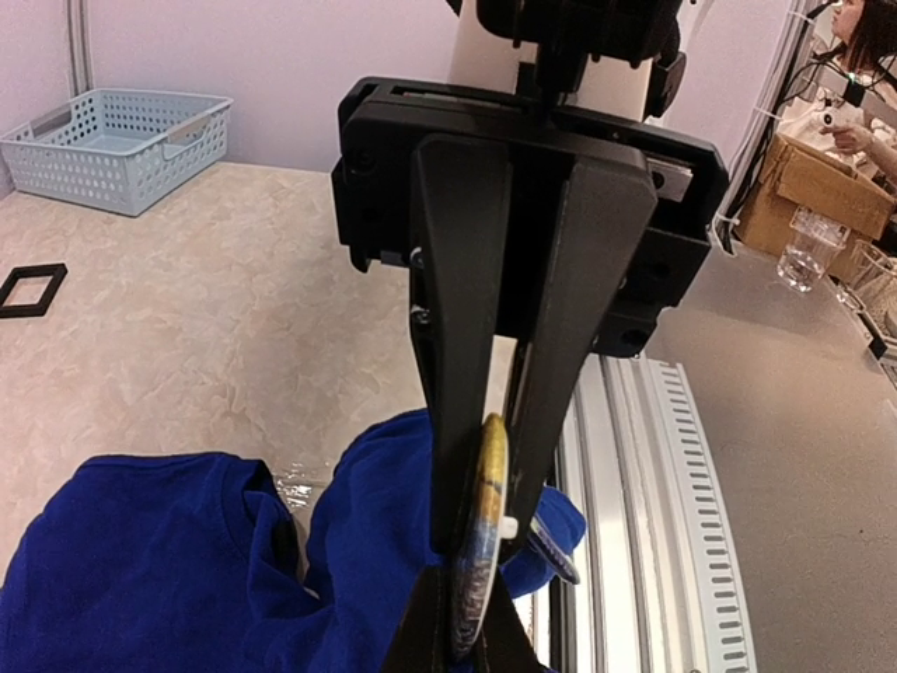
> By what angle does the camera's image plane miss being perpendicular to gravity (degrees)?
48
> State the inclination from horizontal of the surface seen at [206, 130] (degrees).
79
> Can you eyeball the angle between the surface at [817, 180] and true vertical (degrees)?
7
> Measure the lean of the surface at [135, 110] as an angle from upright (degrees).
1
